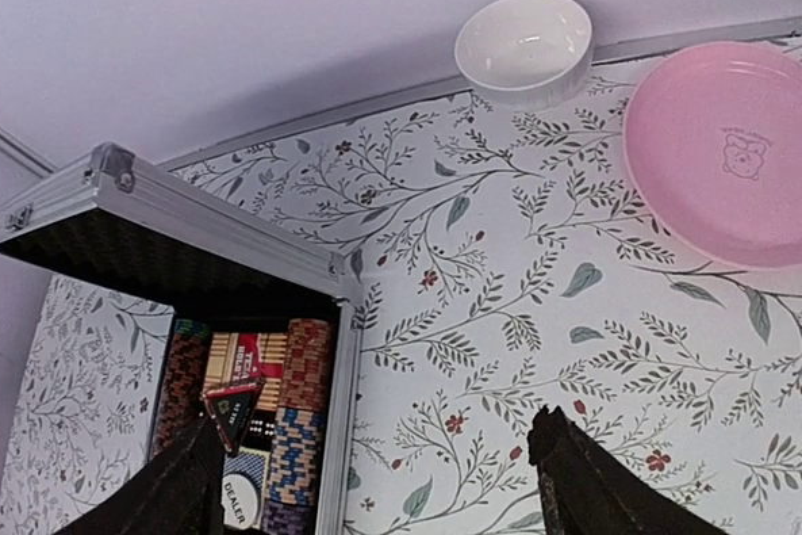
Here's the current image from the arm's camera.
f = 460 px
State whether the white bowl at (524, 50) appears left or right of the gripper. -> right
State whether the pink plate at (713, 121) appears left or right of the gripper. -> right
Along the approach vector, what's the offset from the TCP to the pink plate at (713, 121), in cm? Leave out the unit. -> 22.1
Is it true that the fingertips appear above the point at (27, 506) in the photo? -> yes
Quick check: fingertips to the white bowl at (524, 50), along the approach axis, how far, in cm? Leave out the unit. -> 34.0
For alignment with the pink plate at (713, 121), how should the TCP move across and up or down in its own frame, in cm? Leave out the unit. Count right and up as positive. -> [26.2, 2.7]
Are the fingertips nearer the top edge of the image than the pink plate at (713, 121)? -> no
